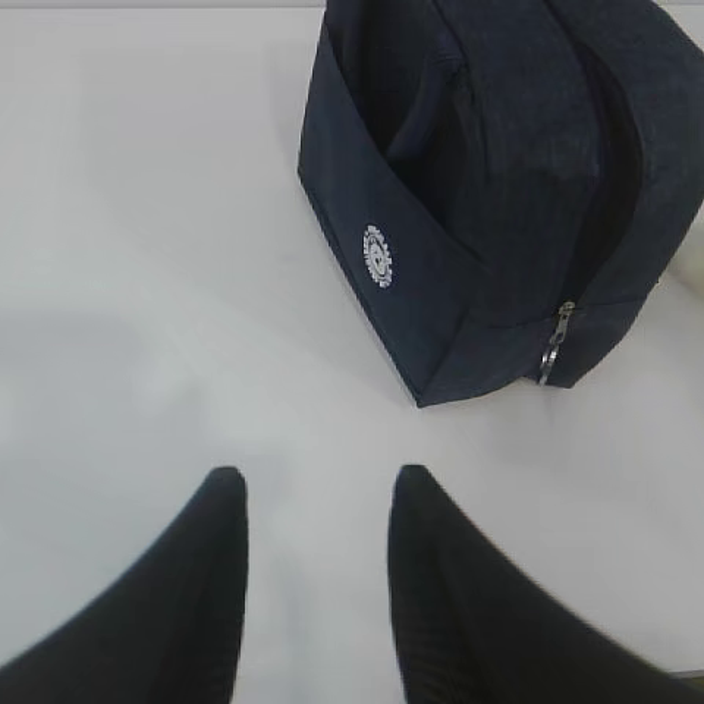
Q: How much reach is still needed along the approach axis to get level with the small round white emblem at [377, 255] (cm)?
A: 25.3 centimeters along the approach axis.
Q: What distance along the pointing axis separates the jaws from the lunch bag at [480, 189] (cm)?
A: 16.7 centimeters more.
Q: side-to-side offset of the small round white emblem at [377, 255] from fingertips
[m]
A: Just about 0.031 meters to the right.
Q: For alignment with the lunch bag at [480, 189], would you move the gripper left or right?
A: The lunch bag at [480, 189]? right.
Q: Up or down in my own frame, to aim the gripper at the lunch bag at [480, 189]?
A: Move up.
